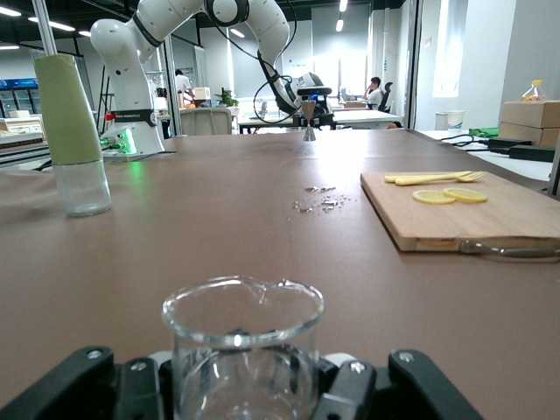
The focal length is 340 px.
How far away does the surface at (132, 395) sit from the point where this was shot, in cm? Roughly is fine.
Approximately 9 cm
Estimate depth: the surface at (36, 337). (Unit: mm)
Approximately 252 mm
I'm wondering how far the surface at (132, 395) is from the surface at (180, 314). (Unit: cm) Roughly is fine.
Approximately 5 cm
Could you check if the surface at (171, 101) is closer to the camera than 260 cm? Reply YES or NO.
YES
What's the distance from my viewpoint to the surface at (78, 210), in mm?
Approximately 526 mm
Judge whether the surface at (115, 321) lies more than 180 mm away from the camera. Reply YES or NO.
YES
